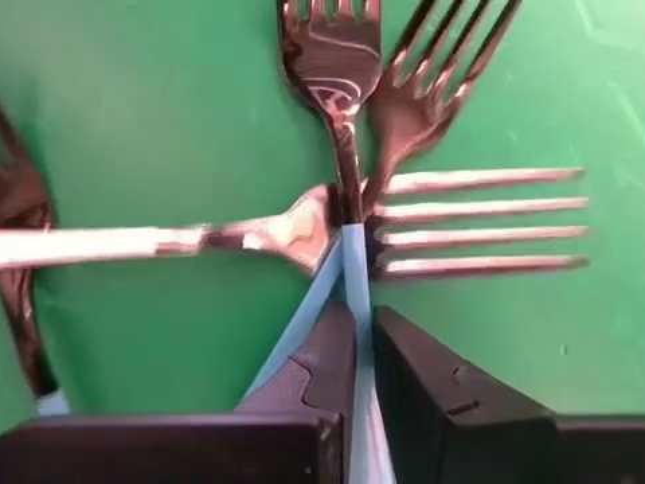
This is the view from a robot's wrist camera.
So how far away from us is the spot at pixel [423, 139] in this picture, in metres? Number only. 0.113
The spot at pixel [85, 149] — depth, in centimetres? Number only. 11.2
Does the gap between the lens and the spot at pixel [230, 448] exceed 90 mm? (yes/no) No.
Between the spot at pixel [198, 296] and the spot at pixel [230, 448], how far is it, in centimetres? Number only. 8.1
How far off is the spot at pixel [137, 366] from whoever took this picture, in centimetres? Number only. 11.2
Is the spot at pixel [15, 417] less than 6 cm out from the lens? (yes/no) No.
